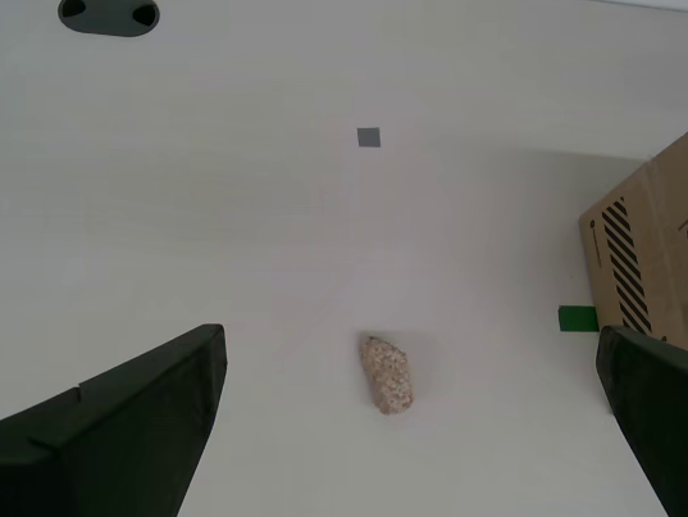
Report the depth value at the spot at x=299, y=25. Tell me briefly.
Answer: Around 21.8 inches.
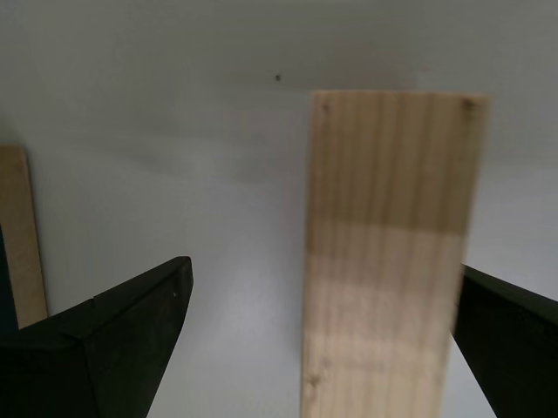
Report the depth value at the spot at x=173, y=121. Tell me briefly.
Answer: Around 5.3 inches.
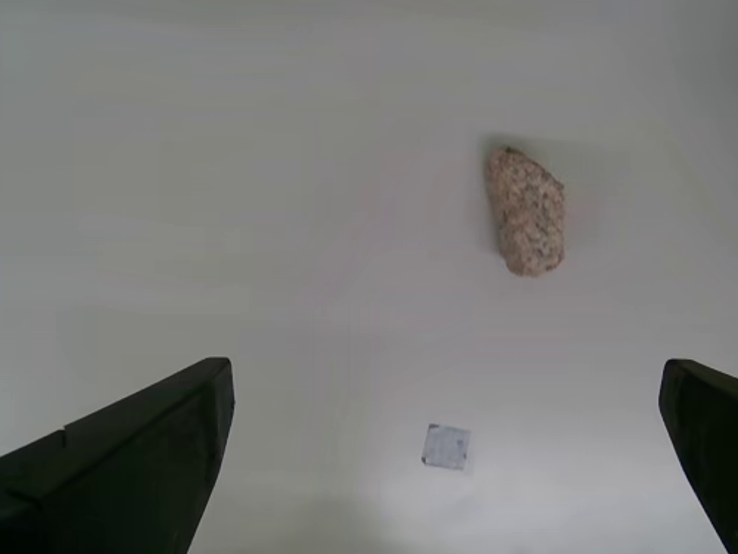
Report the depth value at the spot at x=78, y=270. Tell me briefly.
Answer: Around 12.2 inches.
